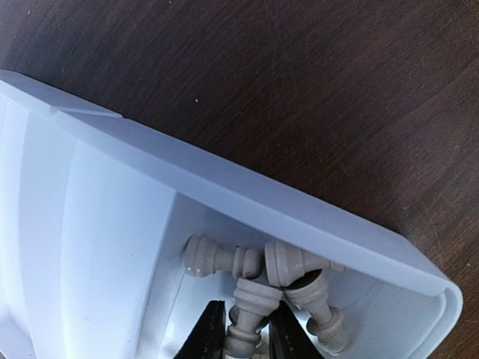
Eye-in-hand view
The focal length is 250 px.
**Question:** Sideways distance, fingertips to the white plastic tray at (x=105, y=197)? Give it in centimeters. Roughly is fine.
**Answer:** 7 cm left

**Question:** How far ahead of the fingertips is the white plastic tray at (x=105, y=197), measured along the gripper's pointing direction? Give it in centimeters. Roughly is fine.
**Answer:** 3 cm

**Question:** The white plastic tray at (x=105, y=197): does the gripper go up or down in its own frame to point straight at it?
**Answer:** up

